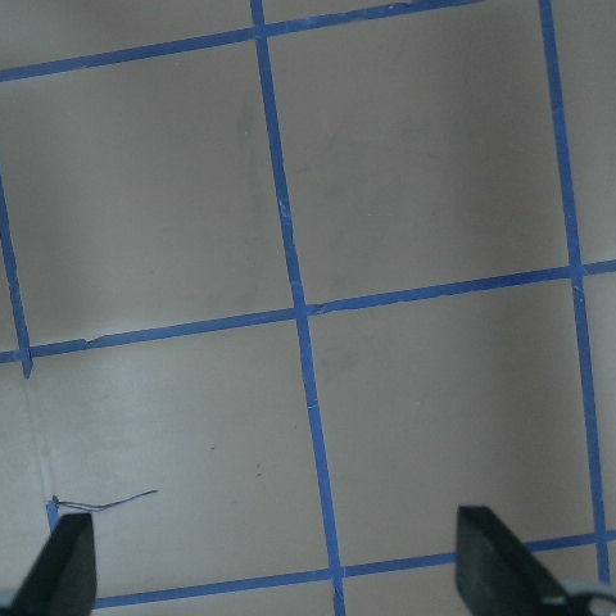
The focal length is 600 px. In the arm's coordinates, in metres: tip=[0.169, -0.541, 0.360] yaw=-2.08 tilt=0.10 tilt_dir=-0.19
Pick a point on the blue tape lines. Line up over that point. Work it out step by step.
Blue tape lines: pixel (299, 308)
Where the gripper would land: (255, 366)
Error right in the picture ~ 0.038 m
Error up in the picture ~ 0.050 m
Picture right, in the arm's axes = (cos(yaw), sin(yaw)) = (cos(-2.08), sin(-2.08)) = (-0.487, -0.873)
Picture up, in the arm's axes = (-sin(yaw), cos(yaw)) = (0.873, -0.487)
Move = error right * picture right + error up * picture up = 0.038 * (-0.487, -0.873) + 0.050 * (0.873, -0.487) = (0.025, -0.058) m
New position = tip + move = (0.169, -0.541) + (0.025, -0.058) = (0.194, -0.599) m
Distance to move = sqrt(0.025**2 + (-0.058)**2) = 0.063 m
Already lined up (within 0.02 m)? 0.063 >= 0.02, so no
